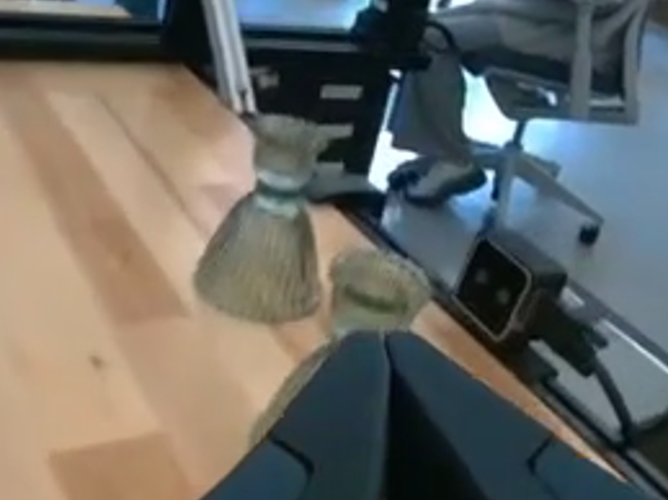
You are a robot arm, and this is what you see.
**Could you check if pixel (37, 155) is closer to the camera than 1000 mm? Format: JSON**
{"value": true}

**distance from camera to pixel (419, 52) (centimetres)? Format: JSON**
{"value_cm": 88.5}

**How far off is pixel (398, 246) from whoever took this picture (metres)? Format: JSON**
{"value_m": 0.539}

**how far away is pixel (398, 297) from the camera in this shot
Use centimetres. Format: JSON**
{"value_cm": 30.9}

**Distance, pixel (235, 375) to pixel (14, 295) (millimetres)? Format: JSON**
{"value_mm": 118}

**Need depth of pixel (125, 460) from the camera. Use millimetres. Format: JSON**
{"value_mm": 330}

